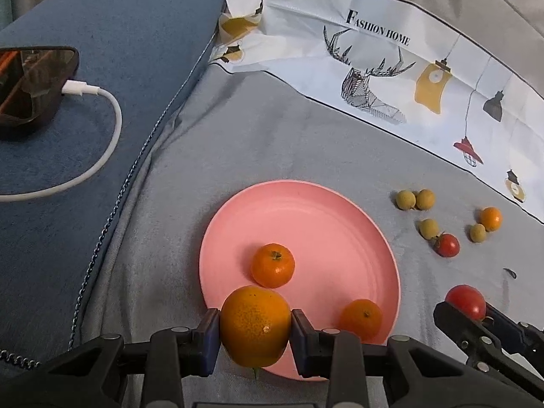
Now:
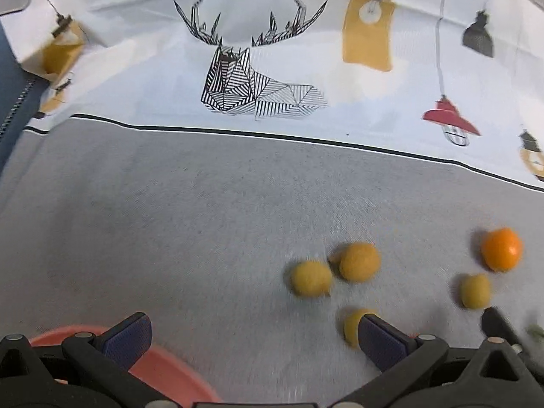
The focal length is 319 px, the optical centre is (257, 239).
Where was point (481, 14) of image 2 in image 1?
[500, 93]
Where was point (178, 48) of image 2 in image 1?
[321, 57]
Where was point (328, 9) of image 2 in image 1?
[414, 67]
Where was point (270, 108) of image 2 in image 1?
[377, 114]
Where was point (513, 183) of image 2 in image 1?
[499, 194]
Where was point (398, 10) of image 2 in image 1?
[451, 79]
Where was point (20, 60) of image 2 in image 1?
[230, 15]
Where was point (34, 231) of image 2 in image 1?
[245, 128]
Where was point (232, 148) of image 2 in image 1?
[361, 128]
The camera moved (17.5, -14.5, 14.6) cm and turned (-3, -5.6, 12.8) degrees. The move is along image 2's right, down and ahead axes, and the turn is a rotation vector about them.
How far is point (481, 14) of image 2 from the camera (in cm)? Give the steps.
Same point in image 1: (500, 93)
Lens distortion: too large to triangulate
Depth by eye: about 26.1 cm
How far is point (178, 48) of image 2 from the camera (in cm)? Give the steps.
Same point in image 1: (321, 57)
Lens distortion: too large to triangulate
Depth by eye: about 31.7 cm
